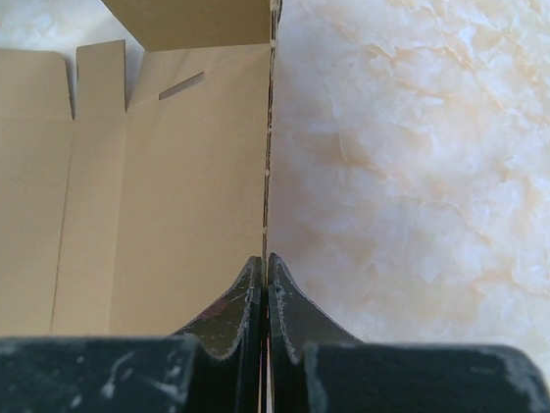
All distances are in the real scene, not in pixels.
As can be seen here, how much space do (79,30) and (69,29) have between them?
1.0cm

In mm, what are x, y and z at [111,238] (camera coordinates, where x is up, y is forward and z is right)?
(-29, 337, -144)

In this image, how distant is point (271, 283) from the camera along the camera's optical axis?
0.115 metres

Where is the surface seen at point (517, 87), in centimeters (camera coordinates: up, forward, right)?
(10.0, 32.0, 20.3)

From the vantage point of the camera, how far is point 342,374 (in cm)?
3.2

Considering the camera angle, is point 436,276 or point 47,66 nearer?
point 436,276

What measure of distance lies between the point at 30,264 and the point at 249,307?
1.052 ft

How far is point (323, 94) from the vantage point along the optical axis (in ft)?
1.073

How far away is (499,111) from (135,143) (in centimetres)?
31.4

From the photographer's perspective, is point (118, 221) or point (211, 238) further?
point (118, 221)

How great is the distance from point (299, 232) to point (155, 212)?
125 mm

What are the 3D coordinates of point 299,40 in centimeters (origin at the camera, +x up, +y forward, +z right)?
(14.3, 33.2, 2.1)

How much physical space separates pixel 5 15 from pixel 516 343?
522 millimetres

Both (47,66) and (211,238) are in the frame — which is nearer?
(211,238)

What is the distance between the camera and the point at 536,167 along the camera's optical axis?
313 millimetres

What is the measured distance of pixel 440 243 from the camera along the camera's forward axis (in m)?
0.311

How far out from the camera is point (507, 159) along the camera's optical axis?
315 millimetres

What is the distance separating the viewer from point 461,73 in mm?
323

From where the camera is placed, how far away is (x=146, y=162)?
0.340 metres

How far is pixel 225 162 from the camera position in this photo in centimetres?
31.9
